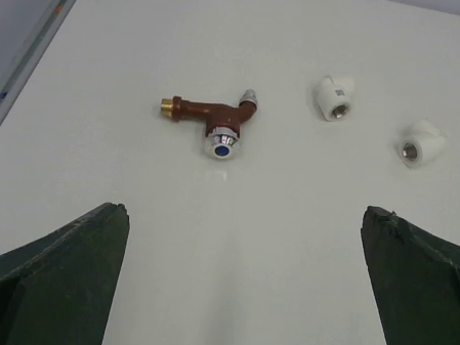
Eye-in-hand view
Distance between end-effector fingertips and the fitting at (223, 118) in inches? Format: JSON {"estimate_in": 11.3}
